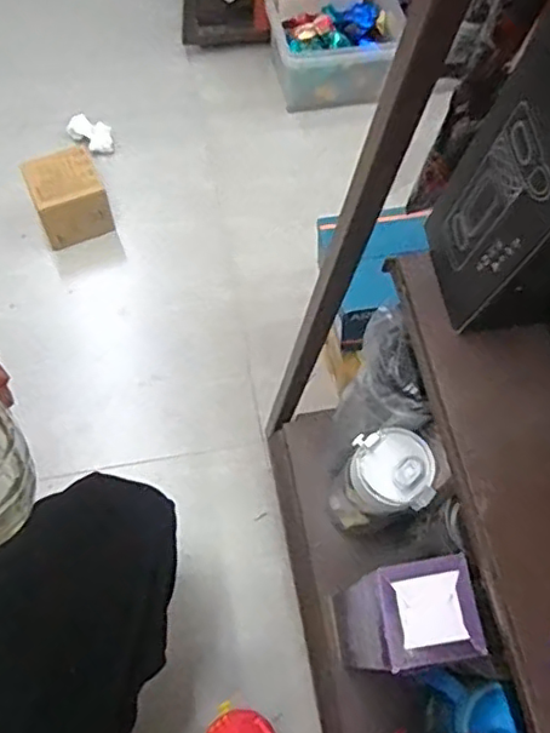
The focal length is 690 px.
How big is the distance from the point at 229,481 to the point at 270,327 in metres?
0.24

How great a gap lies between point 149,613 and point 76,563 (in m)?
0.07

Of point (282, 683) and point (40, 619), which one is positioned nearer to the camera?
point (40, 619)

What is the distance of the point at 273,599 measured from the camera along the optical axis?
0.85 meters

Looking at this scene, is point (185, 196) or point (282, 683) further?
point (185, 196)

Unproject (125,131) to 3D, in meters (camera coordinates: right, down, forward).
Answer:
(-0.255, -0.400, 1.159)

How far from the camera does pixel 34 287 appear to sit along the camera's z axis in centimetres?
100.3

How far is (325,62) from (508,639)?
942mm

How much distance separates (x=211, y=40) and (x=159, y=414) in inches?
27.61

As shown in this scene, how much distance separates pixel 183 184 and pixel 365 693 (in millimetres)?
798

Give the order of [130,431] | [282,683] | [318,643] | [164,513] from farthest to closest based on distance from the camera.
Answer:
[130,431]
[282,683]
[318,643]
[164,513]

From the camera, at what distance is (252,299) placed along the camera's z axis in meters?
1.02

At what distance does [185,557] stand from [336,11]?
3.018 ft

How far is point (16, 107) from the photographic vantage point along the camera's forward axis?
3.730 feet

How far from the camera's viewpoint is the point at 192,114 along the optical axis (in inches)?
47.11

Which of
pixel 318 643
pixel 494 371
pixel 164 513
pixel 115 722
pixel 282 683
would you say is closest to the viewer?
pixel 494 371

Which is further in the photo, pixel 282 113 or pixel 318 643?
pixel 282 113

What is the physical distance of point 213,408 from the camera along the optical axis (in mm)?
945

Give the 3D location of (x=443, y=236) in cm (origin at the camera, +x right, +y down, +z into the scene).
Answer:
(11.3, -8.8, 46.0)

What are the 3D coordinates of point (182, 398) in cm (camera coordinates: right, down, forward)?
(-13.0, 4.3, 95.6)

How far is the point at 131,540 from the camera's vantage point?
0.59 m

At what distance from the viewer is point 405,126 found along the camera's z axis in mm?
398

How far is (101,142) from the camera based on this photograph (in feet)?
3.61
